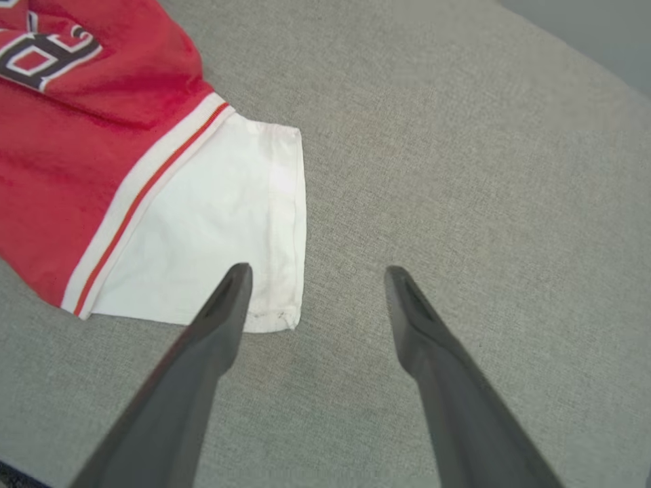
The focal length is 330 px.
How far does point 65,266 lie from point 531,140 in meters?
0.324

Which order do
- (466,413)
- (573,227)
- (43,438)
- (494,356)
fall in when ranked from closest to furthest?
1. (466,413)
2. (43,438)
3. (494,356)
4. (573,227)

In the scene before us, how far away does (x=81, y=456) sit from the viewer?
16.7cm

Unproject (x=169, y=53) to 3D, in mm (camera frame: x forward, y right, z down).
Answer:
(189, -92, -113)

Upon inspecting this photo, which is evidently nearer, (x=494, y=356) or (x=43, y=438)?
(x=43, y=438)

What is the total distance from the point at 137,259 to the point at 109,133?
7.9 centimetres

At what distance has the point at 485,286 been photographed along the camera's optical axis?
0.752 ft

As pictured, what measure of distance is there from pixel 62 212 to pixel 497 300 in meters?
0.275

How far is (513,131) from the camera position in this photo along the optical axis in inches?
10.10

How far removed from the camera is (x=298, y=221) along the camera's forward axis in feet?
0.680

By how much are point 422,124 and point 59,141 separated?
0.755ft

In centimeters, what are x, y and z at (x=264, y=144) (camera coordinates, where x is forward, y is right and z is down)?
(21.0, -3.9, -6.4)

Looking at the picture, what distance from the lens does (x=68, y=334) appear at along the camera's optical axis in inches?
6.89

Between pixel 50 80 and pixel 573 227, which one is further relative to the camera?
pixel 573 227

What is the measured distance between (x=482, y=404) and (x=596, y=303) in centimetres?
24.8

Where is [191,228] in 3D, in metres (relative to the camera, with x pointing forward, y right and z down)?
(0.193, -0.079, -0.009)

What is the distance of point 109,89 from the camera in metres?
0.187

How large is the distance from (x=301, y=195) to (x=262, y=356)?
10.0cm

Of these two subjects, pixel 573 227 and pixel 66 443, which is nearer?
pixel 66 443

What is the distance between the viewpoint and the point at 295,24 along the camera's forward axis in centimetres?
23.1

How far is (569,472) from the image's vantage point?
8.78 inches

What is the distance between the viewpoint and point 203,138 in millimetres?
200

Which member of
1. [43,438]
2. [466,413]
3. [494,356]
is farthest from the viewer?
[494,356]
